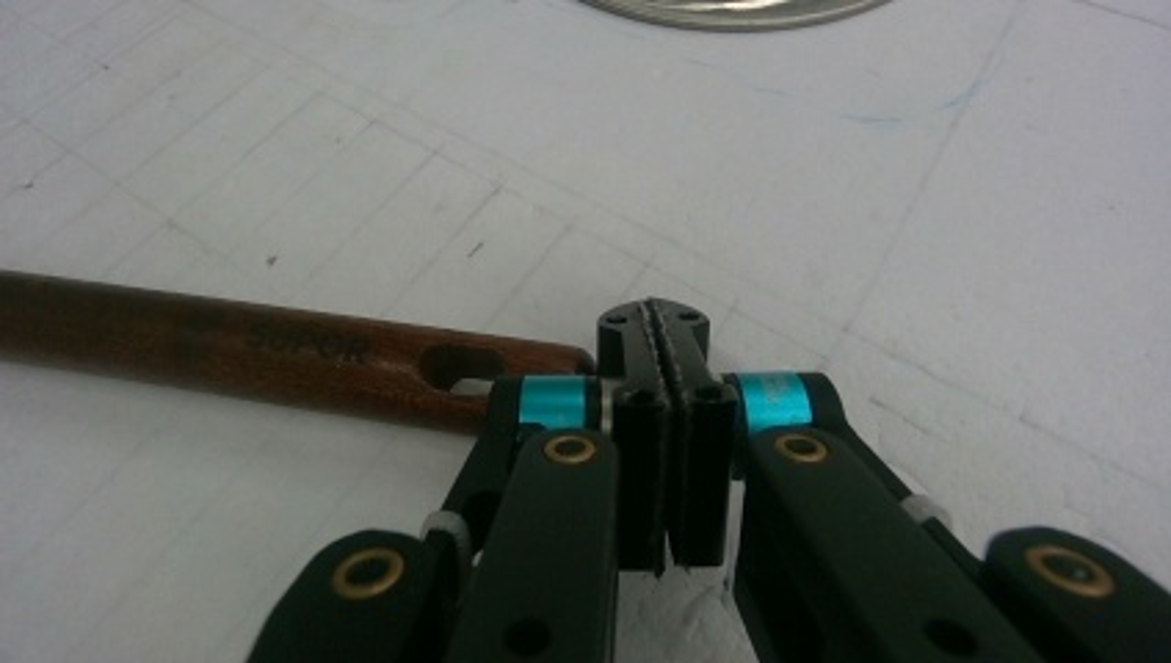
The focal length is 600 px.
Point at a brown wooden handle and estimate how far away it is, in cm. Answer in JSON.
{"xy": [376, 368], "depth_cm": 9.5}
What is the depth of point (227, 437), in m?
0.111
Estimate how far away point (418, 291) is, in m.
0.124
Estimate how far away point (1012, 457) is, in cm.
10.4
